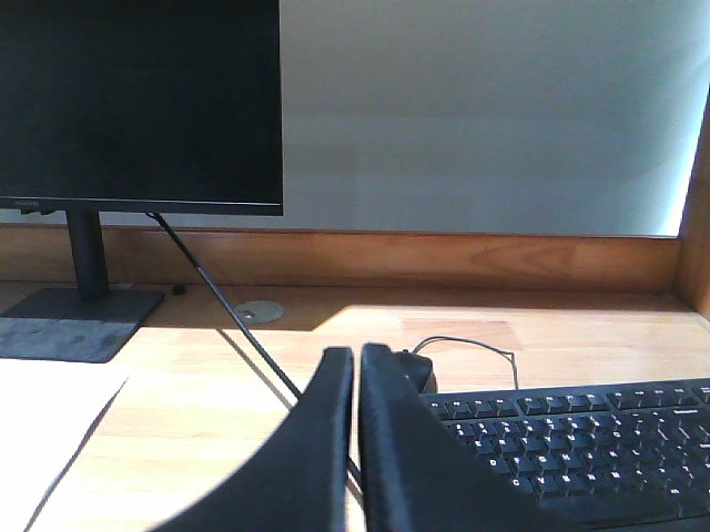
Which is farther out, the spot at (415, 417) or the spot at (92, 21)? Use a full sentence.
Measured from the camera, the farther of the spot at (415, 417) and the spot at (92, 21) is the spot at (92, 21).
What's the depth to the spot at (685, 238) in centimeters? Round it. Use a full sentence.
The range from the camera to the spot at (685, 238) is 75cm.
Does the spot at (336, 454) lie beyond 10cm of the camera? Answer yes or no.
no
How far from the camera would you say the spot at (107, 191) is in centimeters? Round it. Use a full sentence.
Seen from the camera, the spot at (107, 191) lies at a depth of 58cm.
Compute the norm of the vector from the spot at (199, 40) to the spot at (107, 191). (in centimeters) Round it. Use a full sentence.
The direct distance between the spot at (199, 40) and the spot at (107, 191) works out to 18cm.
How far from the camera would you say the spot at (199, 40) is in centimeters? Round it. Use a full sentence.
The camera is separated from the spot at (199, 40) by 53cm.
